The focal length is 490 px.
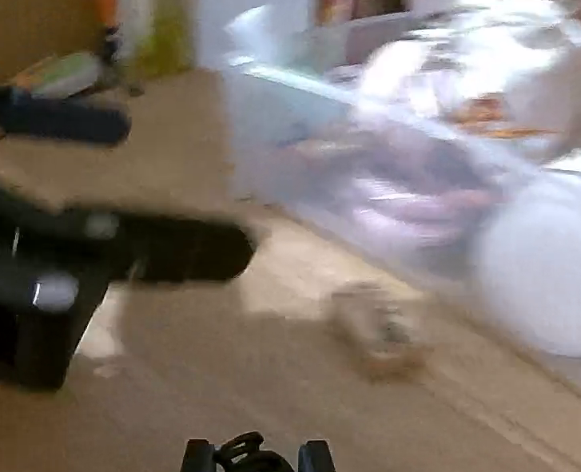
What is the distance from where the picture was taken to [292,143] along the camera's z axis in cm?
21.4

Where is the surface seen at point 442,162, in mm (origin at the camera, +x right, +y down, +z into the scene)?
(53, -27, 168)

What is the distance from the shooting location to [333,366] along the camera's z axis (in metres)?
0.171

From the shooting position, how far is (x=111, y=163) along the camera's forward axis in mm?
287

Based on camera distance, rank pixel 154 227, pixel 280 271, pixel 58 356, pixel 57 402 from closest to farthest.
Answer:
1. pixel 58 356
2. pixel 154 227
3. pixel 57 402
4. pixel 280 271

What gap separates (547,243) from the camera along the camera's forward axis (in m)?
0.152

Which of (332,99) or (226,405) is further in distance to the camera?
(332,99)

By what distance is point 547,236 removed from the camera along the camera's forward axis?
0.495ft

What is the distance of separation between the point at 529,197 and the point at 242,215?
139 millimetres

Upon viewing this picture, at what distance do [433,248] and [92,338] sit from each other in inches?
5.48

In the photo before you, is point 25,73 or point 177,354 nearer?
point 177,354

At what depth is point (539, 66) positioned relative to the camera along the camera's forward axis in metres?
0.155

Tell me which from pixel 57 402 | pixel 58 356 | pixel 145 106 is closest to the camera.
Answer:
pixel 58 356

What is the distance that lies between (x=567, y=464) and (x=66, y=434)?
0.176m

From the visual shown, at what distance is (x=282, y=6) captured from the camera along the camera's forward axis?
34.3 cm

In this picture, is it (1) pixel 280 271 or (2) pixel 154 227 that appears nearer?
(2) pixel 154 227

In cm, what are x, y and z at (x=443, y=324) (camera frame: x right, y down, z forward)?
(6.2, 3.4, 18.9)

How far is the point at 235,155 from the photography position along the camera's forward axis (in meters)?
0.240

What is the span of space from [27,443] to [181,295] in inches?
3.38

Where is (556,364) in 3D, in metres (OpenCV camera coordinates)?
(0.106, 0.046, 0.169)

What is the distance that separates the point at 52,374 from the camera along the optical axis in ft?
0.245

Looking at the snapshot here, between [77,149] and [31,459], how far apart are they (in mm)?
222

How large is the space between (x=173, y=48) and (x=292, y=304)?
303 mm
